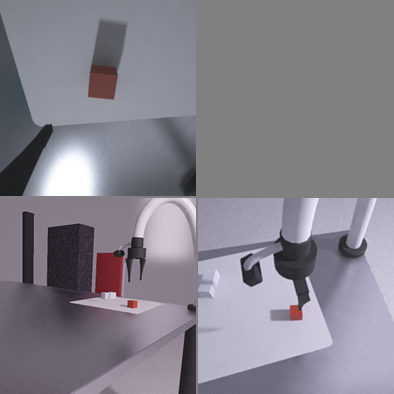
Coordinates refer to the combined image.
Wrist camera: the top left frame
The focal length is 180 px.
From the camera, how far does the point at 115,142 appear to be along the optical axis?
0.925ft

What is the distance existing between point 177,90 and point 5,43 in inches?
9.03

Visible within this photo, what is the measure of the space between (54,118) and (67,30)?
125 mm

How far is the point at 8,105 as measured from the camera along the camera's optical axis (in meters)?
0.256

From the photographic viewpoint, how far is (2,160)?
30.1 centimetres

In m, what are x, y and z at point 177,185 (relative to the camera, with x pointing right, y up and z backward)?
(0.152, -0.167, -0.326)

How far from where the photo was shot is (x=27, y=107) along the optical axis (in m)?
0.257

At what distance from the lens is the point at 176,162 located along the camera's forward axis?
0.300 metres

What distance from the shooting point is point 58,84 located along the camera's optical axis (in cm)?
24.0

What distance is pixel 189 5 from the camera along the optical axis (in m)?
0.194

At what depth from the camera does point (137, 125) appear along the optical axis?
26.8cm

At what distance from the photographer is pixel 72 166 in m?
0.306

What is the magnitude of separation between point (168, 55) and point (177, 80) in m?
0.039

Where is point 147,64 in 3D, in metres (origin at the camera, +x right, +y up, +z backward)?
(0.065, 0.043, -0.225)

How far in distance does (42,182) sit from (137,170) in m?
0.174

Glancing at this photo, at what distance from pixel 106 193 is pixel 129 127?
156 millimetres

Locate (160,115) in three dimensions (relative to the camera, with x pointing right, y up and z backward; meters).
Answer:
(0.093, -0.026, -0.258)
